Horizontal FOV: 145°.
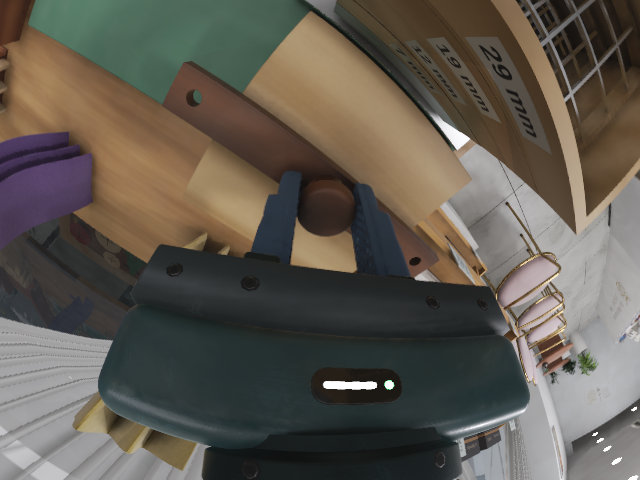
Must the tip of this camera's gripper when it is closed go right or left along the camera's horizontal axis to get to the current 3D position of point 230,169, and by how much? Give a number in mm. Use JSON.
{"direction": "left", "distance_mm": 61}

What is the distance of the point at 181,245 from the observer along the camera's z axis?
1.173ft

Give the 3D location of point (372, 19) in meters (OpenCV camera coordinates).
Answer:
(0.033, -0.137, 0.112)

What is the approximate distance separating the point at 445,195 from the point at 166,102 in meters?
0.191

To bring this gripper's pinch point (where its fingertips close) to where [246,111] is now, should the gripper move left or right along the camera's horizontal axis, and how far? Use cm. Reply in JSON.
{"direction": "left", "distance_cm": 4.3}

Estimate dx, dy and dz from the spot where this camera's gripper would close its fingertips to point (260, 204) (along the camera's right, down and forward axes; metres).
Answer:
(-0.045, 0.005, 0.020)

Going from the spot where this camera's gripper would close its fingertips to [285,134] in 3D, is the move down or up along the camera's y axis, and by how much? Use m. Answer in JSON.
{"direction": "up", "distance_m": 0.028}

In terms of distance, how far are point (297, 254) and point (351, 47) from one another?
15.2 centimetres

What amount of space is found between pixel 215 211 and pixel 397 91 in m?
0.145

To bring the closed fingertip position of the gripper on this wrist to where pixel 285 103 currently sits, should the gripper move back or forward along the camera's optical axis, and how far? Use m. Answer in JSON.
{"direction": "back", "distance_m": 0.024}

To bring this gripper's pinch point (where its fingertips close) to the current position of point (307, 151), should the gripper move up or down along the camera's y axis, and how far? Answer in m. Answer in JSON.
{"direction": "up", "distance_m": 0.020}

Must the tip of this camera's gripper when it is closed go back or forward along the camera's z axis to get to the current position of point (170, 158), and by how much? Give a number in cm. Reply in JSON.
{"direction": "forward", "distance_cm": 11.4}

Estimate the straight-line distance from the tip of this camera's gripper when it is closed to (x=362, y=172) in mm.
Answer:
27

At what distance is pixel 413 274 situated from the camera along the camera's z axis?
0.203 meters

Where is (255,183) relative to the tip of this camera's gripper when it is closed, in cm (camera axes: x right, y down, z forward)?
(-4.6, -0.8, 1.0)

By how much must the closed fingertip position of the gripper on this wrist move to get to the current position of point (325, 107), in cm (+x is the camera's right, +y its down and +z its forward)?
(0.0, -4.5, -2.2)

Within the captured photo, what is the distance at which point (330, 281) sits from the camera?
0.066 metres

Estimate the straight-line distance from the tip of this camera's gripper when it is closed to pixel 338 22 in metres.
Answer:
0.160

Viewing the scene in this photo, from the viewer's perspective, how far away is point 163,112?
0.225 meters

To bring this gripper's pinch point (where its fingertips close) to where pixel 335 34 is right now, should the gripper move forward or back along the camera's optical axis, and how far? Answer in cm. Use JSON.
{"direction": "back", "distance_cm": 5.0}
